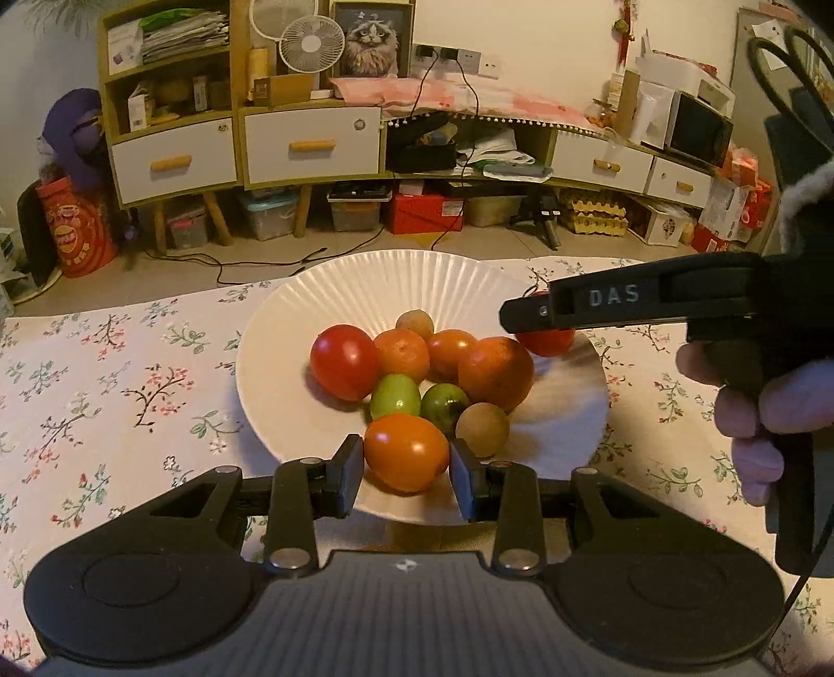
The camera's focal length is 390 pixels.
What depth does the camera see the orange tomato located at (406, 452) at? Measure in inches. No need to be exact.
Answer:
6 in
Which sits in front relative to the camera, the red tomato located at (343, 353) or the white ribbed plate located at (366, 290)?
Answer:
the red tomato
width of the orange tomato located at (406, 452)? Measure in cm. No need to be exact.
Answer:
3 cm
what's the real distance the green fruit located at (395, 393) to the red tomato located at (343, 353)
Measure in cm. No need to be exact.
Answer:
3 cm
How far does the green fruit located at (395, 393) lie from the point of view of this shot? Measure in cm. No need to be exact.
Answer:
19 cm
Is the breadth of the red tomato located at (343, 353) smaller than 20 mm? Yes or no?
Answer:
no
